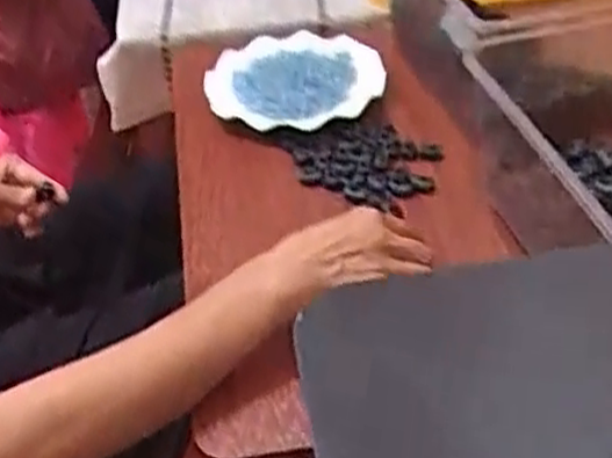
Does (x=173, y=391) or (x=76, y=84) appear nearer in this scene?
(x=173, y=391)

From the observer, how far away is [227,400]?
2.050 feet

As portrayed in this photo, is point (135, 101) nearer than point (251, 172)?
No

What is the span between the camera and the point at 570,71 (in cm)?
101.1

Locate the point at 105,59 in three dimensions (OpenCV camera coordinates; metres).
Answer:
(-0.281, -0.237, 1.256)

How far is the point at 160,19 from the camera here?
125.2 centimetres

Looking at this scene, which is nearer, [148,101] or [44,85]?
[148,101]

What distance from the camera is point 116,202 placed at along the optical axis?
1.263 metres

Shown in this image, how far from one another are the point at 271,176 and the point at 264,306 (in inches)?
11.23

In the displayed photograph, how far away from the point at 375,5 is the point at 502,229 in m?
0.484

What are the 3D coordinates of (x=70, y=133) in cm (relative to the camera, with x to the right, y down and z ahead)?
(-34.6, -14.0, 131.5)

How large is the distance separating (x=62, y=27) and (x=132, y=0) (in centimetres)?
11.8

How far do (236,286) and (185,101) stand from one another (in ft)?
1.470

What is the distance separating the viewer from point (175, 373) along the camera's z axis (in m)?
0.631

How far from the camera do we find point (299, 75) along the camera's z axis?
3.196ft

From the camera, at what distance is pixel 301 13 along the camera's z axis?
4.100 feet

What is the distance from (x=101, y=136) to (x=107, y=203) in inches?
3.90

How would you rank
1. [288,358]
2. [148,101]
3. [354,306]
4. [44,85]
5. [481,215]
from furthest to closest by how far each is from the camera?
[44,85] > [148,101] > [481,215] > [288,358] > [354,306]

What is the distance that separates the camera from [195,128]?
960 mm

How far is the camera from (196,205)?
87.2 centimetres

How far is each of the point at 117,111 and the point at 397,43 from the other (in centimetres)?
41.9

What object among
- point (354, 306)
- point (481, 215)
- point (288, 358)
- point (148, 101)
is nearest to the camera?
point (354, 306)

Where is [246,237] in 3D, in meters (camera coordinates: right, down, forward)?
(-0.055, 0.008, 0.835)
